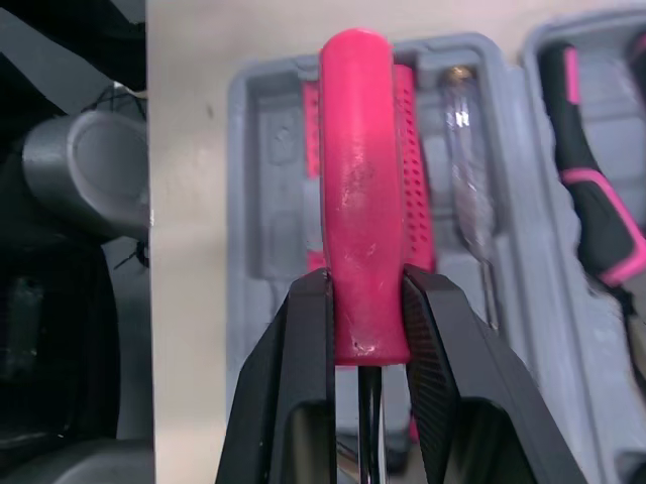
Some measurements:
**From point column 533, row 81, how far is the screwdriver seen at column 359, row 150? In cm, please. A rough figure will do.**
approx 12 cm

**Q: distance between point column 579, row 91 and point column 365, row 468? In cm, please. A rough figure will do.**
Close to 17 cm.

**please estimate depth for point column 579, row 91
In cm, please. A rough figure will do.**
About 17 cm from the camera.

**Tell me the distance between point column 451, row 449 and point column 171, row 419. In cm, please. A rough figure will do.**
Close to 14 cm.

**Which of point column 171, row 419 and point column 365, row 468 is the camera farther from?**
My answer is point column 171, row 419.

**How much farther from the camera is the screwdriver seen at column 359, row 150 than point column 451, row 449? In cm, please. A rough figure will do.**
It's 3 cm farther away.

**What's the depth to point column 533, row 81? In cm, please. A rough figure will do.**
I'd estimate 17 cm.

